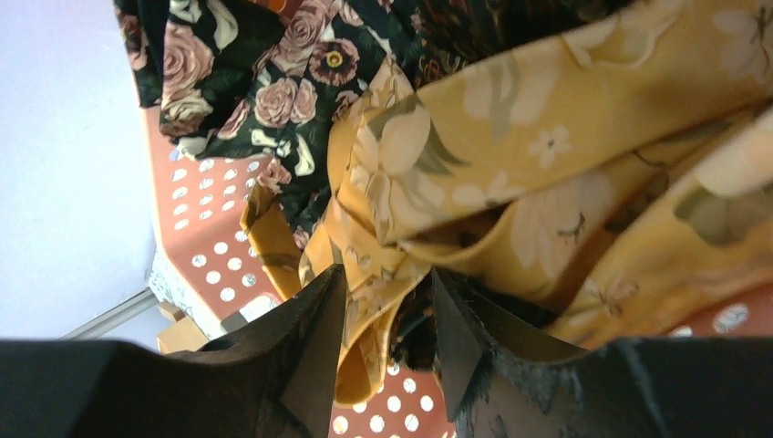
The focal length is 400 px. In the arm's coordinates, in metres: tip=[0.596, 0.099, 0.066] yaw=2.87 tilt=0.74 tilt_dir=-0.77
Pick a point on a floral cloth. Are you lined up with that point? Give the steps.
Floral cloth: at (561, 175)
Where the gripper would land, going straight down: (388, 271)
Offset right in the picture ≈ 0.053 m
Offset up in the picture ≈ 0.053 m
Picture right, in the arm's axes = (cos(yaw), sin(yaw)) = (cos(2.87), sin(2.87)) = (-0.963, 0.268)
Picture up, in the arm's axes = (-sin(yaw), cos(yaw)) = (-0.268, -0.963)
Move = offset right × picture right + offset up × picture up = 0.053 × (-0.963, 0.268) + 0.053 × (-0.268, -0.963) = (-0.065, -0.037) m
Goal = tip + move = (0.596, 0.099) + (-0.065, -0.037) = (0.531, 0.062) m
Distance to move = √((-0.065)² + (-0.037)²) = 0.075 m
Lined up (within 0.02 m)? 0.075 ≥ 0.02, so no
